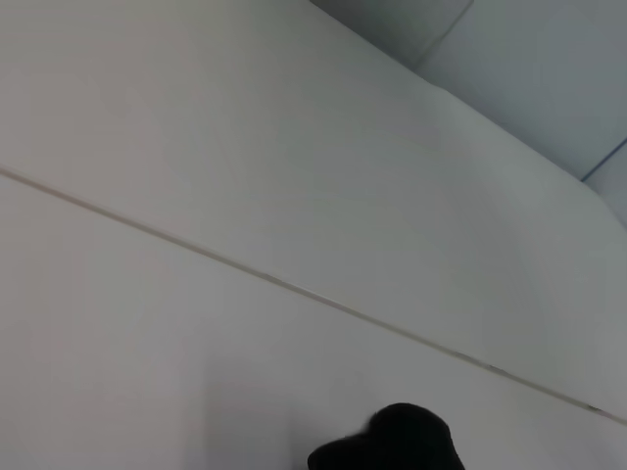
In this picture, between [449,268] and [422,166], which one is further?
[422,166]

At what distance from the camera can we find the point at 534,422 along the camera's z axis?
0.38m

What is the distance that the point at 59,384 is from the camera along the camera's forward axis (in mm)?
202

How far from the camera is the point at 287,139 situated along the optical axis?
0.45 meters

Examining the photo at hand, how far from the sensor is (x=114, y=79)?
1.173 feet

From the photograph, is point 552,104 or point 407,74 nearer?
point 407,74

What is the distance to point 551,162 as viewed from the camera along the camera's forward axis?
1.00 meters

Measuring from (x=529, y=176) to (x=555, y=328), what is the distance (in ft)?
1.26

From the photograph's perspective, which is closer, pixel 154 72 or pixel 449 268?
pixel 154 72

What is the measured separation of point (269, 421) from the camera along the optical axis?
246 mm

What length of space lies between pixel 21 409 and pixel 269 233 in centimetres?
17.9

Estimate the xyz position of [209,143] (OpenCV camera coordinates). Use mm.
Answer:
(-61, -60, 374)

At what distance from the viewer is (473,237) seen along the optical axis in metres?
0.54

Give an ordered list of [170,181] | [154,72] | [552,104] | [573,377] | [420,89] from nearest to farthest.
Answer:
1. [170,181]
2. [154,72]
3. [573,377]
4. [420,89]
5. [552,104]

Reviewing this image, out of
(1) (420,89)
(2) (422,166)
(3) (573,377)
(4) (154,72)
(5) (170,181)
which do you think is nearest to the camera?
(5) (170,181)

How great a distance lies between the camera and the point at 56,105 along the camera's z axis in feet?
1.01

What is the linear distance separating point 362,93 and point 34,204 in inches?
17.73

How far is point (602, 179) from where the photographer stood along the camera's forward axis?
1.06 meters

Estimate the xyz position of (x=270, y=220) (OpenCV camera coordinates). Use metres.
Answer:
(-0.021, -0.011, 0.354)

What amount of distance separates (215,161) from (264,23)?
29.6cm

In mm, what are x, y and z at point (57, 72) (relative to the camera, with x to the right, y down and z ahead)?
(-135, -90, 327)

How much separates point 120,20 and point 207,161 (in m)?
0.14

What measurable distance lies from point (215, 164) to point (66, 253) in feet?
0.44
